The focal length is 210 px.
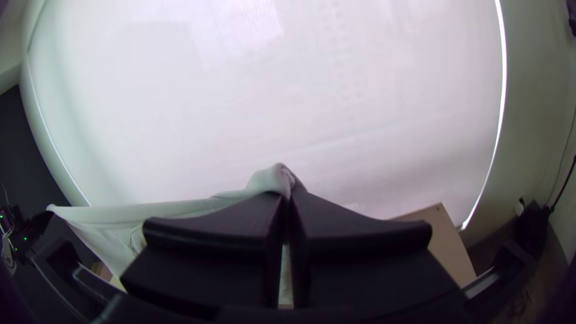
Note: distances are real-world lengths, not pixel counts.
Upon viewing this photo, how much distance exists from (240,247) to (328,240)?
0.70 inches

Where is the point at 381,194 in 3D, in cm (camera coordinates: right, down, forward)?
(24.8, 15.1, 48.8)

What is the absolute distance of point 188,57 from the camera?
13.84 inches

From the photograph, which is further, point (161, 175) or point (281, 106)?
point (161, 175)

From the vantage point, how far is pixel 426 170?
45.2 centimetres

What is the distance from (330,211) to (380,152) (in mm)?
421

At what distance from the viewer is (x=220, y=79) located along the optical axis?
1.224ft

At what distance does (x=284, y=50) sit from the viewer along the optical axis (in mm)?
347

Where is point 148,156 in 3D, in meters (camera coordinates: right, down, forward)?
(-0.372, 0.054, 0.463)

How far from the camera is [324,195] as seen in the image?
49.5 centimetres

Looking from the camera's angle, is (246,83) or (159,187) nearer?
(246,83)

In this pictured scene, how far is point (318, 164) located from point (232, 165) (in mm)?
197

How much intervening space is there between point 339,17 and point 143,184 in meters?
0.673

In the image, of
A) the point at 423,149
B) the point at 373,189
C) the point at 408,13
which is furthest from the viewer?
the point at 373,189

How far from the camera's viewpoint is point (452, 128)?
39.4 centimetres

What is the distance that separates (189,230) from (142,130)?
52.1 centimetres

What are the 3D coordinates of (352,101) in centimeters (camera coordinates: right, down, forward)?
(12.8, -6.9, 38.5)

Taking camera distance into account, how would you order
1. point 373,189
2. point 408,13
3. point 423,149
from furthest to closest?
1. point 373,189
2. point 423,149
3. point 408,13

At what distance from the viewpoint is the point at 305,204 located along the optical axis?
0.230 feet

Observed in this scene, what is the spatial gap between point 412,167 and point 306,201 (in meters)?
0.490

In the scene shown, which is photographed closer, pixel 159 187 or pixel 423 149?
pixel 423 149

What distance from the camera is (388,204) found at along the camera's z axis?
50.2 cm

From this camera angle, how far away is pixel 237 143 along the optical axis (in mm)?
437
